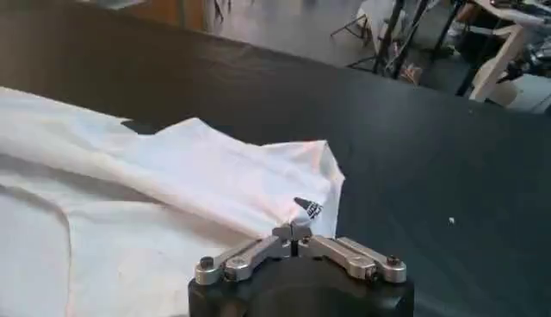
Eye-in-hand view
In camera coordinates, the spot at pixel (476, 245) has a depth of 27.2 centimetres.
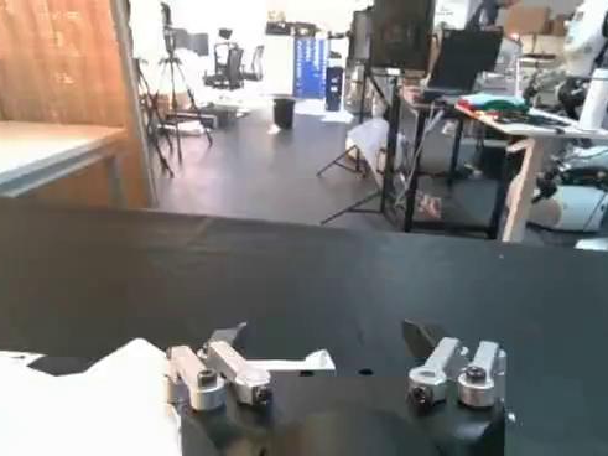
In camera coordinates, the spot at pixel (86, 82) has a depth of 134.2 centimetres.
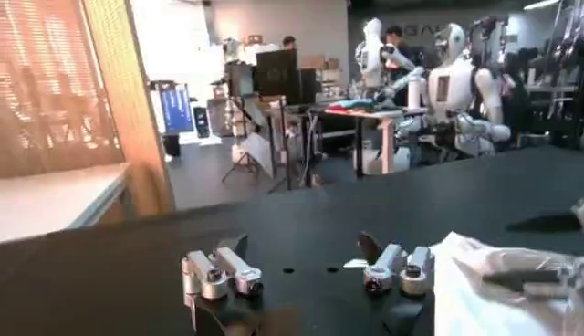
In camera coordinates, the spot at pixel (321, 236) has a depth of 44.5 centimetres.
